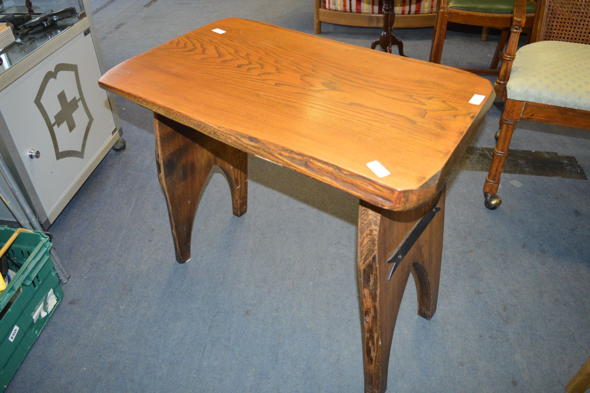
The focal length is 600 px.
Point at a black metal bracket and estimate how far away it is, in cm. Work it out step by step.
Position in the image: (413, 236)
Edges: (387, 280), (440, 195)
Size in the image = sqrt((440 - 387)^2 + (280 - 195)^2) = 100 px
True size: about 18.6 cm
Depth = focal length * true size / size in the image = 600 * 18.6 / 100 = 111.6 cm
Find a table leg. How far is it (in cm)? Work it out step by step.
Position in the image: (391, 292)
Edges: (370, 391), (407, 212)
Size in the image = sqrt((407 - 370)^2 + (391 - 212)^2) = 183 px
True size: about 33.8 cm
Depth = focal length * true size / size in the image = 600 * 33.8 / 183 = 110.8 cm
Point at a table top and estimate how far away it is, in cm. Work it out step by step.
Position in the image: (314, 107)
Edges: (117, 66), (471, 139)
Size in the image = sqrt((471 - 117)^2 + (139 - 66)^2) = 361 px
True size: about 65.2 cm
Depth = focal length * true size / size in the image = 600 * 65.2 / 361 = 108.4 cm
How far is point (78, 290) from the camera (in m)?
1.512
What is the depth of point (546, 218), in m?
1.672
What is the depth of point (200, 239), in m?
1.659
